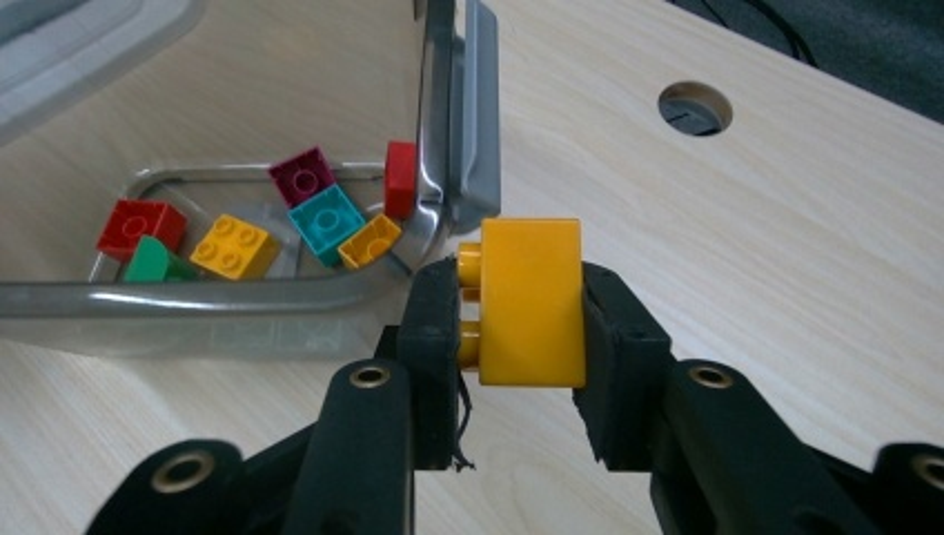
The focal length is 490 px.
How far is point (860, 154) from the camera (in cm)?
31.2
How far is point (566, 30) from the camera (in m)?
0.366
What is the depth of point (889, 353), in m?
0.256
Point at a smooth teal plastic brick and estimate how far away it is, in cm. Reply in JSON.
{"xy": [326, 217], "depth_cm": 27.1}
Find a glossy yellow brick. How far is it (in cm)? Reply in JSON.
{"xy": [237, 250], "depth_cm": 26.3}
